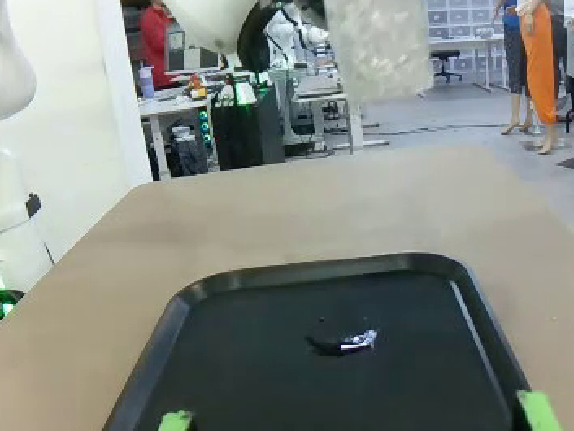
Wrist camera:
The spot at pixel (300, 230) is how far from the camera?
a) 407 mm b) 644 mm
b
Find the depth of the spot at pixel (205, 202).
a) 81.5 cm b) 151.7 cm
a
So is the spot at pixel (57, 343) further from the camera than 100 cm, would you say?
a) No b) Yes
a
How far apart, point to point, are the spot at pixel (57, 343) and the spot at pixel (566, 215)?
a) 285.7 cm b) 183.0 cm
a
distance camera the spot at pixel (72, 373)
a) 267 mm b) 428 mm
b
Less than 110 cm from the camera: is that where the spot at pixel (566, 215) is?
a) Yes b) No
b
